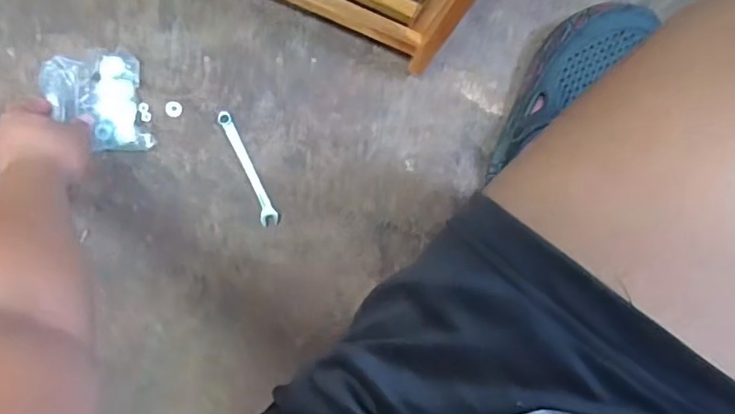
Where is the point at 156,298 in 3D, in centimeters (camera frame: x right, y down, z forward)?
(-25.3, 11.0, 67.3)

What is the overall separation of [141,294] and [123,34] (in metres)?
0.304

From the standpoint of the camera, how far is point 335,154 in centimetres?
67.8

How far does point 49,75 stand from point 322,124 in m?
0.299

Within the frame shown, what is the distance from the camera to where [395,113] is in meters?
0.684

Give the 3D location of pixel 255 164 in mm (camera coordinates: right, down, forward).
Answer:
(-133, -50, 668)

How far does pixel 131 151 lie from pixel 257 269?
0.659 feet

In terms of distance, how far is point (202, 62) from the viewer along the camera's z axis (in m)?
0.650

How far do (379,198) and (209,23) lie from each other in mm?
284

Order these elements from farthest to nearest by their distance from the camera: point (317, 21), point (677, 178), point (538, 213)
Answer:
1. point (317, 21)
2. point (538, 213)
3. point (677, 178)

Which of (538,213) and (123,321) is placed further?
(123,321)

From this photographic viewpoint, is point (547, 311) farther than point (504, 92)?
No

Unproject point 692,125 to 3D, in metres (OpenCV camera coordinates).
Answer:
(0.132, -0.033, 0.229)

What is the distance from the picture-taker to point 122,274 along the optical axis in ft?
2.183

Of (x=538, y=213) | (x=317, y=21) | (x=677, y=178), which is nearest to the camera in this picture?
(x=677, y=178)

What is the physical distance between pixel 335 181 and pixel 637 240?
0.480 meters

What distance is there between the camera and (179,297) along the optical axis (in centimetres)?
67.7

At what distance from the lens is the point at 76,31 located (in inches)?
25.08

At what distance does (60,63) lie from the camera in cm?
61.5

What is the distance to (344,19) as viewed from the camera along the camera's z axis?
62.1 cm

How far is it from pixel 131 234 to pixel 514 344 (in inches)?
21.27

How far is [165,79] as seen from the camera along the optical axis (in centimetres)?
64.8
